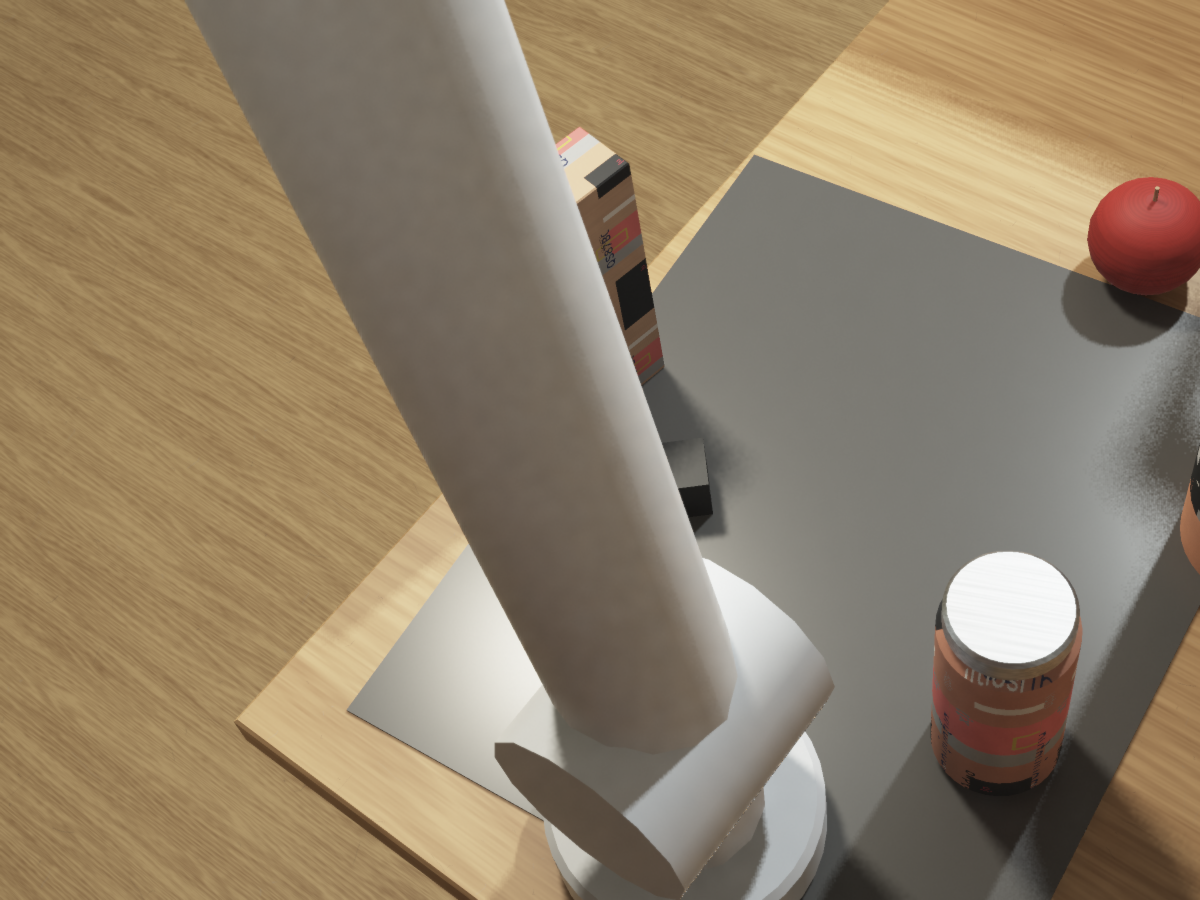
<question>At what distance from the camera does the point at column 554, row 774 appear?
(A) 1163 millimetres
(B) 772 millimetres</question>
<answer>(B) 772 millimetres</answer>
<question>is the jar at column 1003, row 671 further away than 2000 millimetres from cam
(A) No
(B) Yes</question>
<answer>(A) No</answer>
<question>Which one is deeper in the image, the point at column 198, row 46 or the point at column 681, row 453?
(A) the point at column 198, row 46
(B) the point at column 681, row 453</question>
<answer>(A) the point at column 198, row 46</answer>
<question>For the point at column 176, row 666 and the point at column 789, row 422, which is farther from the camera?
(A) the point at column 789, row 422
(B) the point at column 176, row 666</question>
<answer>(B) the point at column 176, row 666</answer>
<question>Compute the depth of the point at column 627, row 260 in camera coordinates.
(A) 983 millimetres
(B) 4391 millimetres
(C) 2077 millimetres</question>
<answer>(A) 983 millimetres</answer>
